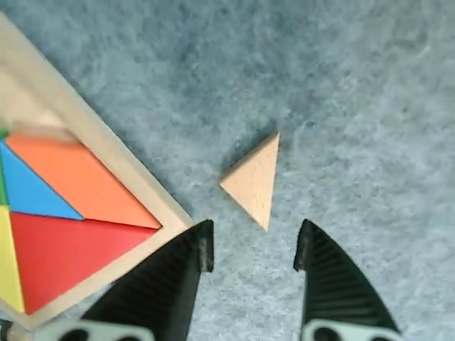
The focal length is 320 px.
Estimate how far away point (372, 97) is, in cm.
13.5
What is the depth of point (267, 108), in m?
0.138
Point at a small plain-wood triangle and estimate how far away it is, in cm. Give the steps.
Location: (254, 179)
Edges: (223, 175), (274, 181)
Span in pixels = √((274 − 223)² + (181 − 175)²) = 51 px
Real span ≈ 2.3 cm
Distance = focal length × real span / span in pixels = 320 × 2.3 / 51 = 14.4 cm
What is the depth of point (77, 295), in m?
0.168
